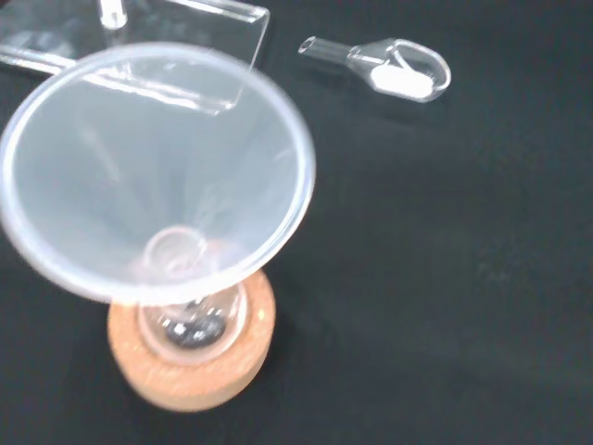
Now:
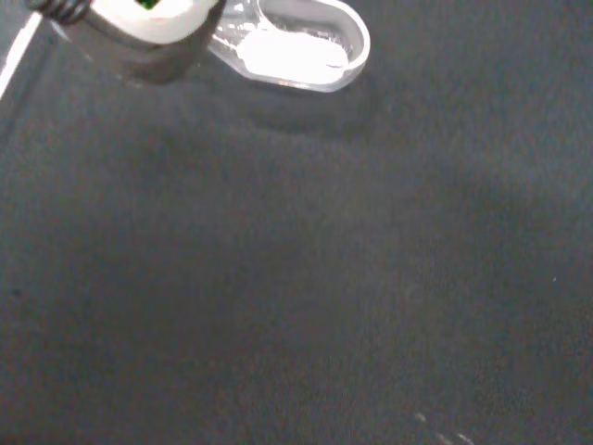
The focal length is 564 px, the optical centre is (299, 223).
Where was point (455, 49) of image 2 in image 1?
[493, 85]
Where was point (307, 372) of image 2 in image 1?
[422, 240]
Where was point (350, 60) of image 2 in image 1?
[436, 85]
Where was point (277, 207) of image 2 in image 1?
[399, 160]
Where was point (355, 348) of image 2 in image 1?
[447, 231]
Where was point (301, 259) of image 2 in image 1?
[415, 187]
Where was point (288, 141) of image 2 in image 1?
[402, 126]
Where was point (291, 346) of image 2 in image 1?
[413, 228]
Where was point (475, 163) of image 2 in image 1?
[506, 146]
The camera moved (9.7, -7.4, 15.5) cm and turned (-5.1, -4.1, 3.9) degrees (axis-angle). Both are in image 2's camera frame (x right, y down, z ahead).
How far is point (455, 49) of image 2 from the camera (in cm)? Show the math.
Match in image 1: (493, 85)
Lens distortion: small
With the camera's turn undone = (493, 85) rotated by (5.1, 4.1, -3.9) degrees = (533, 11)
Disparity in x = 533 - 455 = 78 px
Pixels from centre = 533 - 299 = 234 px
Depth = (focal length * move right - pixels from centre * move ahead) / disparity = (564 * 9.7 - 234 * 15.5) / 78 = (5470.8 - 3627) / 78 = 1843.8 / 78 = 23.6 cm
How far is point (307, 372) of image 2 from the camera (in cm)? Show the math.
Match in image 1: (422, 240)
Lens distortion: small
With the camera's turn undone = (422, 240) rotated by (5.1, 4.1, -3.9) degrees = (464, 180)
Disparity in y = 180 - 372 = -192 px
Pixels from centre = 180 - 223 = -43 px
Depth = (focal length * move down - pixels from centre * move ahead) / disparity = (564 * (-7.4) - (-43) * 15.5) / (-192) = (-4173.6 - (-666.5)) / (-192) = -3507.1 / (-192) = 18.3 cm
